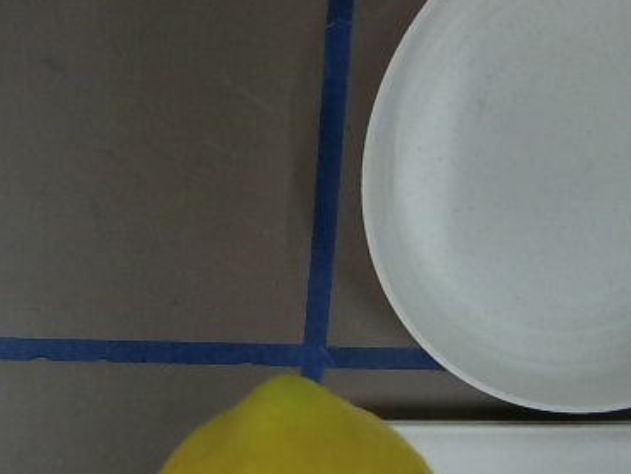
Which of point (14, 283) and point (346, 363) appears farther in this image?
point (346, 363)

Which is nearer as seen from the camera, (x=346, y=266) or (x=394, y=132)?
(x=394, y=132)

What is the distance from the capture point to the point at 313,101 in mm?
316

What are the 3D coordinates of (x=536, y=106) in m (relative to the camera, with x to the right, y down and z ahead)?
(0.086, -0.051, 0.329)

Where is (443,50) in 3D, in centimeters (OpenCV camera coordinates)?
(4.8, -7.0, 31.3)

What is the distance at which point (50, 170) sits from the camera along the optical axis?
303 millimetres

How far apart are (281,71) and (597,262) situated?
0.512 ft

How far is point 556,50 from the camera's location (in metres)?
0.325

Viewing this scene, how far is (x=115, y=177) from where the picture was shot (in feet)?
1.011

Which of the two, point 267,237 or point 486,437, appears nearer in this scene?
point 267,237

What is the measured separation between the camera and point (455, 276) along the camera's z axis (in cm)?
33.7

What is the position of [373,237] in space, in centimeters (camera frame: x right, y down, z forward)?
(2.1, 0.0, 30.3)

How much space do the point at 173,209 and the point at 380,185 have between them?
82 millimetres

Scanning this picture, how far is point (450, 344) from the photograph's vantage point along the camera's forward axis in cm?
32.6

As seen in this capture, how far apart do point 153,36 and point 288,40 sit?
0.051 metres

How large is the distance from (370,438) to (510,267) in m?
0.203

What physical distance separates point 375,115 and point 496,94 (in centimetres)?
6.0

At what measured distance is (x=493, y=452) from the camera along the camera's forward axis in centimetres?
36.2

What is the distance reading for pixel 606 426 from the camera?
36.4cm

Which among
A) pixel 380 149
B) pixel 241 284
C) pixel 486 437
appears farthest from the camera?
pixel 486 437

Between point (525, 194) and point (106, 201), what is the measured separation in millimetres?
169

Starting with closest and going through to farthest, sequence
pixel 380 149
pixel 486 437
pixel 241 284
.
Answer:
pixel 380 149, pixel 241 284, pixel 486 437

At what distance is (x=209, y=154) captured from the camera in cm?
31.3
